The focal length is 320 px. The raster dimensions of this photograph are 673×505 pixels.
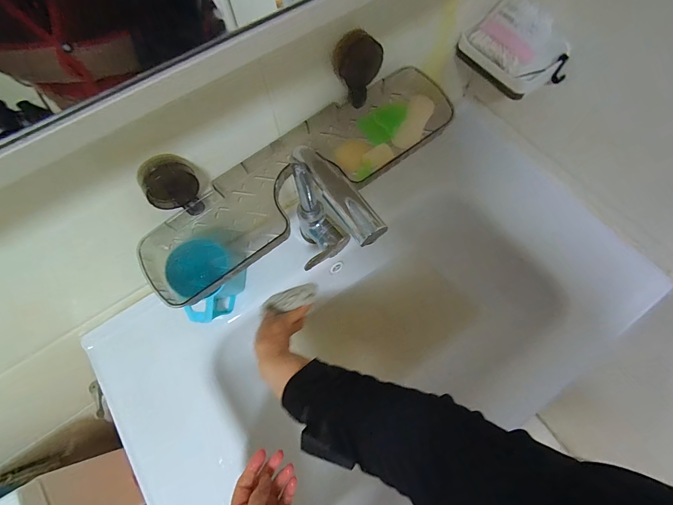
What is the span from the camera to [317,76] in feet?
1.301

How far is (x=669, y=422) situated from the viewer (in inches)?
24.80

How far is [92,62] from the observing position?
0.478 m

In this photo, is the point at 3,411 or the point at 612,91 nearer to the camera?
the point at 612,91

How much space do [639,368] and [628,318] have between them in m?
0.138

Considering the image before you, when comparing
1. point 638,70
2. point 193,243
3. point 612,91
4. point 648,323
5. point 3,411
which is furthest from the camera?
point 3,411

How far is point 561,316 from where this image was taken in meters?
0.558

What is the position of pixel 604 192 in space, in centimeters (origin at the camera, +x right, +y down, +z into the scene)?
(46.1, -10.2, 56.3)

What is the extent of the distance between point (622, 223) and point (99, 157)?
81.9cm

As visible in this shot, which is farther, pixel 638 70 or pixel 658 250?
pixel 658 250

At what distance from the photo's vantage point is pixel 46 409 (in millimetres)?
986

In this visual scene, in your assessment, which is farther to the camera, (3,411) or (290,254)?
(3,411)

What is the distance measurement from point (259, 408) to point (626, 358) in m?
0.731

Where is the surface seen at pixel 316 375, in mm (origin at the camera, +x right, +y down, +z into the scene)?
(-24, 142, 370)

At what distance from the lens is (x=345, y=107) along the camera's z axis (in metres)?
0.450

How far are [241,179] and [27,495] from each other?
65.7 cm

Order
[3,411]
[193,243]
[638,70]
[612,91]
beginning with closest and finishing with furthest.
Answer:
[193,243] → [638,70] → [612,91] → [3,411]

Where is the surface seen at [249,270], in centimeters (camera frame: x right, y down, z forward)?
(-14.6, 3.1, 53.1)

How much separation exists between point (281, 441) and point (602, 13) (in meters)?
0.787

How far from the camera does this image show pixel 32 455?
0.785 meters

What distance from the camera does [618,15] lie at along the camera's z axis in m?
0.465

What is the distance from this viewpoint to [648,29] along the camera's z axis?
0.440m

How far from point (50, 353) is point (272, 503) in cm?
105.3
